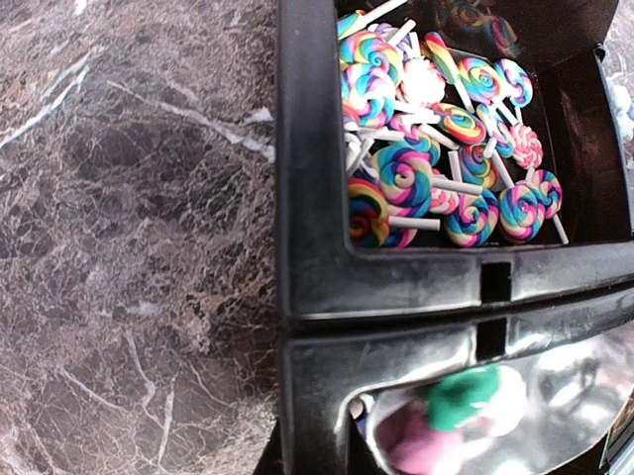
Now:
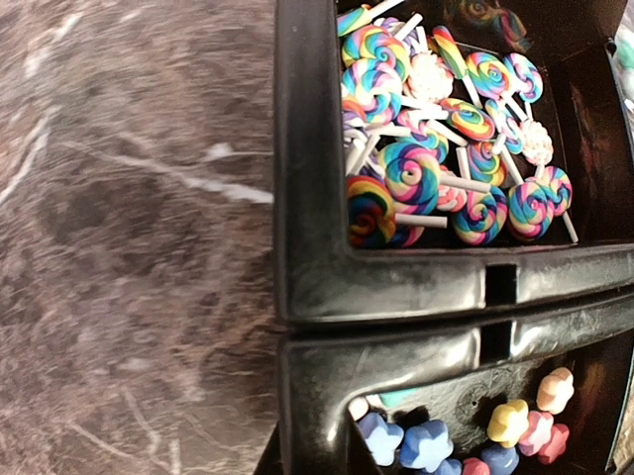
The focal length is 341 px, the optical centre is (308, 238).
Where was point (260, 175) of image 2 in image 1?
hidden
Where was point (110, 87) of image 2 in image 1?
[162, 38]
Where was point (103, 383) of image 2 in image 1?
[106, 326]
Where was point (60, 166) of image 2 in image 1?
[98, 103]
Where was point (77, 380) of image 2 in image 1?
[77, 321]
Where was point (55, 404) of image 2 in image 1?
[47, 346]
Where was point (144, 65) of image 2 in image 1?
[199, 25]
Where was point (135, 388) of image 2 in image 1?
[140, 333]
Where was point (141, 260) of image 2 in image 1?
[170, 204]
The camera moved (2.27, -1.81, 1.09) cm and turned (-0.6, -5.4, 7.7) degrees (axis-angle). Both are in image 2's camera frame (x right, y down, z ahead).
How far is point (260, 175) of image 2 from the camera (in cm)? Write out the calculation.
In image 1: hidden, so can't triangulate
Depth by eye ≈ 13.6 cm
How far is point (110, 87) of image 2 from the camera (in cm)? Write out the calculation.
In image 1: (162, 38)
Lens distortion: too large to triangulate
Depth by eye ≈ 13.0 cm
